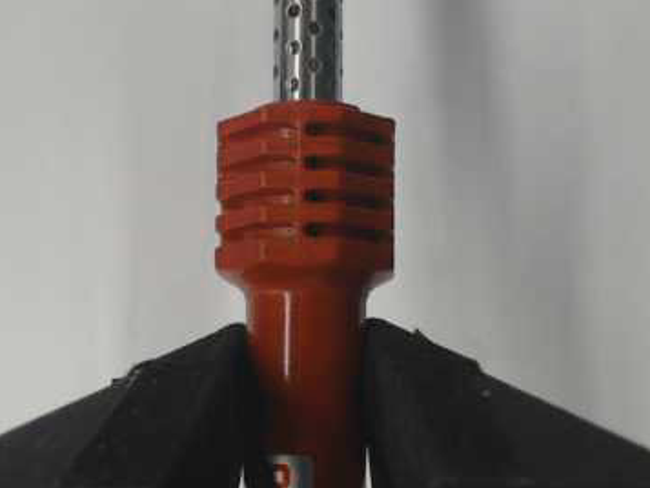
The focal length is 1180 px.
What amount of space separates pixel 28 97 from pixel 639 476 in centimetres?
15.5

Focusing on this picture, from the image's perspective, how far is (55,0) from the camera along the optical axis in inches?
8.39

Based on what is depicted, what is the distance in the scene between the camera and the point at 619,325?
225 mm

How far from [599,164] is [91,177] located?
94 mm

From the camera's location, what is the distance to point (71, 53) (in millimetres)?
214

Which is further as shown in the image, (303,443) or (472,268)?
(472,268)

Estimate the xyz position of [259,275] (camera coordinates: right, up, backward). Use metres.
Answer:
(-0.008, -0.004, -0.153)

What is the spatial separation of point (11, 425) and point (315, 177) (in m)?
0.097

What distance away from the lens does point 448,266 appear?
22.1 cm

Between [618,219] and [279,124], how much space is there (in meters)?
0.093

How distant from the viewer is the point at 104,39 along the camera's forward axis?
0.214 m

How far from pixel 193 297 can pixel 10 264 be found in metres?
0.034

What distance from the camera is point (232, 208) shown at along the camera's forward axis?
0.158 m

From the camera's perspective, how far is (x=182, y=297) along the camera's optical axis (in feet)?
0.716

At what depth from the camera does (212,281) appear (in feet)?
0.717

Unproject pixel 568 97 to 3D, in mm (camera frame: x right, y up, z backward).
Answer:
(45, 27, -221)

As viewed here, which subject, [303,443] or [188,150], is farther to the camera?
[188,150]

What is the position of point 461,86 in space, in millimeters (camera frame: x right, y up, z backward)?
(25, 29, -219)

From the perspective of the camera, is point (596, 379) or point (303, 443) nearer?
point (303, 443)

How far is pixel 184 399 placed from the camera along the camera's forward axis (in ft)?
0.367
